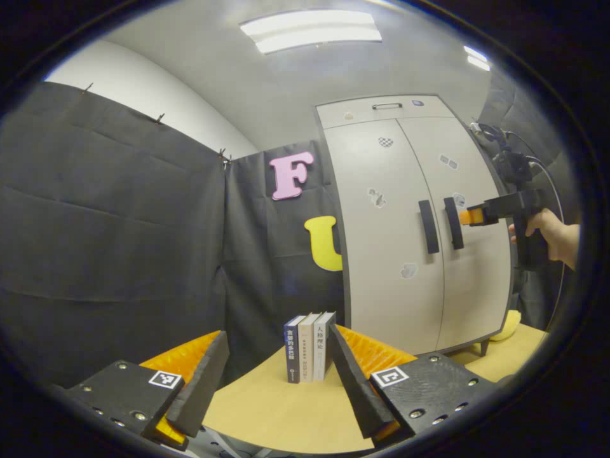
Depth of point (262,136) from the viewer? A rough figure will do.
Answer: That's 268 cm.
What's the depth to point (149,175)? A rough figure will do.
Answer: It's about 72 cm away.
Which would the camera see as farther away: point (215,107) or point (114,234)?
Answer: Point (215,107) is deeper.
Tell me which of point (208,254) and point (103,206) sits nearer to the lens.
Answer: Going with point (103,206).
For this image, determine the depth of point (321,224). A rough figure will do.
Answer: About 109 cm.
